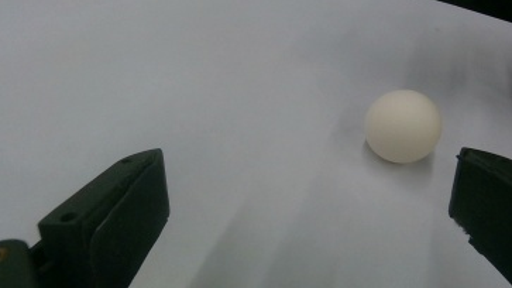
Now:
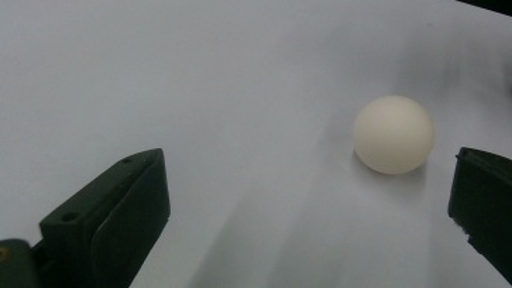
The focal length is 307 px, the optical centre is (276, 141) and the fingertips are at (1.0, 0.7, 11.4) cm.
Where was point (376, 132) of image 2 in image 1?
[387, 122]
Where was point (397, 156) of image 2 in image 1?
[406, 144]
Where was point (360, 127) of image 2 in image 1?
[371, 119]
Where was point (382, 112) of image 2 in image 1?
[393, 105]
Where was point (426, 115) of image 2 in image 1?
[435, 107]
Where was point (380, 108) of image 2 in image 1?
[390, 101]
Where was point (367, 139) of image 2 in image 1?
[378, 129]
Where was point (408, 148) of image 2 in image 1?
[417, 137]
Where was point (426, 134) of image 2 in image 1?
[435, 125]
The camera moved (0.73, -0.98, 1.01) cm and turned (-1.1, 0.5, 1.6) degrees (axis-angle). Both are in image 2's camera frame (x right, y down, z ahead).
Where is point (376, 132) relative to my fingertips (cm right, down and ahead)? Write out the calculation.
Same point in image 1: (387, 122)
Lens distortion: small
Without the rotation = (387, 122) rotated by (1.1, -0.5, -1.6) degrees = (383, 113)
Disparity in y = 113 − 132 = -19 px
Pixels from centre = 113 − 141 = -28 px
Depth = (focal length × move down − pixels from centre × move ahead) / disparity = (307 × (-0.98) − (-28) × 1.01) / (-19) = (-300.86 − (-28.28)) / (-19) = -272.58 / (-19) = 14.3 cm
Right of the camera = (x − centre x) × depth / focal length = (376 − 276) × 14.3 / 307 = 4.7 cm
Down from the camera = (y − centre y) × depth / focal length = (132 − 141) × 14.3 / 307 = -0.4 cm
Offset = (right, down, depth) − fingertips = (4.7, -0.4, 14.3) − (1.0, 0.7, 11.4) = (3.7, -1.1, 2.9) cm
Is that point where the fingertips would close? no
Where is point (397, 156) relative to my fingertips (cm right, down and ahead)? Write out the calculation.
Same point in image 1: (406, 144)
Lens distortion: small
Without the rotation = (406, 144) rotated by (1.1, -0.5, -1.6) degrees = (403, 135)
Disparity in y = 135 − 156 = -21 px
Pixels from centre = 135 − 141 = -6 px
Depth = (focal length × move down − pixels from centre × move ahead) / disparity = (307 × (-0.98) − (-6) × 1.01) / (-21) = (-300.86 − (-6.06)) / (-21) = -294.8 / (-21) = 14.0 cm
Right of the camera = (x − centre x) × depth / focal length = (397 − 276) × 14.0 / 307 = 5.5 cm
Down from the camera = (y − centre y) × depth / focal length = (156 − 141) × 14.0 / 307 = 0.7 cm
Offset = (right, down, depth) − fingertips = (5.5, 0.7, 14.0) − (1.0, 0.7, 11.4) = (4.5, 0.0, 2.6) cm
Is that point where the fingertips would close? no
